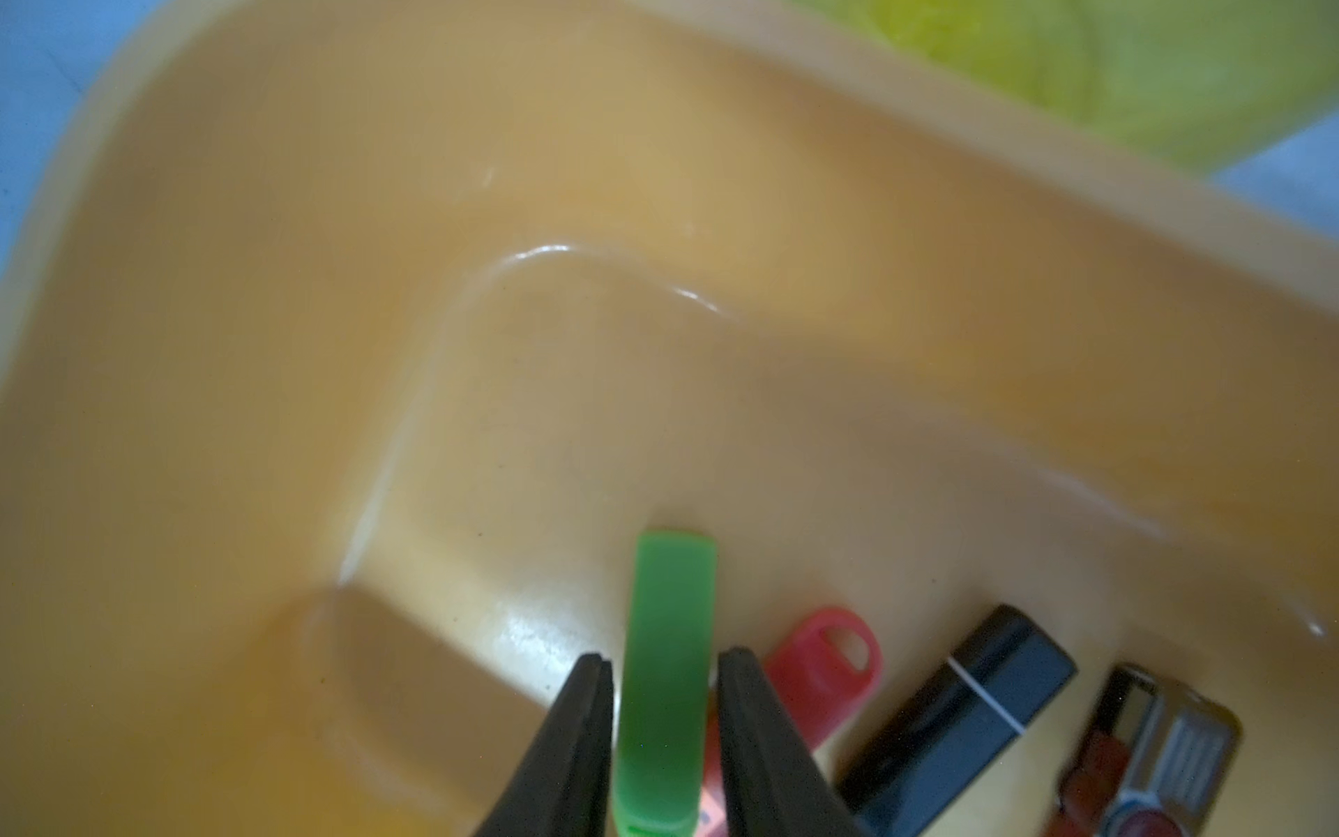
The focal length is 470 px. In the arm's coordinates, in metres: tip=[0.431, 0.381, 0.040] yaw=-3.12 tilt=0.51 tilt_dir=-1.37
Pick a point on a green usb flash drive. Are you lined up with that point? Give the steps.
Green usb flash drive: pixel (666, 652)
Where the gripper would land: (664, 678)
Error right in the picture ≈ 0.000 m
Error up in the picture ≈ 0.006 m
Picture right, in the arm's axes = (cos(yaw), sin(yaw)) = (cos(-3.12), sin(-3.12)) = (-1.000, -0.022)
Picture up, in the arm's axes = (-sin(yaw), cos(yaw)) = (0.022, -1.000)
Move = error right × picture right + error up × picture up = 0.000 × (-1.000, -0.022) + 0.006 × (0.022, -1.000) = (0.000, -0.006) m
Target = tip + move = (0.431, 0.381) + (0.000, -0.006) = (0.431, 0.375) m
Distance to move = √(0.000² + (-0.006)²) = 0.006 m
Lined up (within 0.02 m)? 0.006 < 0.02, so yes
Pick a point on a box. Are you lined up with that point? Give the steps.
Box: pixel (217, 217)
Where the gripper would land: (664, 678)
Error right in the picture ≈ -0.069 m
Error up in the picture ≈ 0.078 m
Picture right, in the arm's axes = (cos(yaw), sin(yaw)) = (cos(-3.12), sin(-3.12)) = (-1.000, -0.022)
Picture up, in the arm's axes = (-sin(yaw), cos(yaw)) = (0.022, -1.000)
Move = error right × picture right + error up × picture up = -0.069 × (-1.000, -0.022) + 0.078 × (0.022, -1.000) = (0.071, -0.076) m
Target = tip + move = (0.431, 0.381) + (0.071, -0.076) = (0.502, 0.305) m
Distance to move = √(0.071² + (-0.076)²) = 0.104 m
Lined up (within 0.02 m)? 0.104 ≥ 0.02, so no
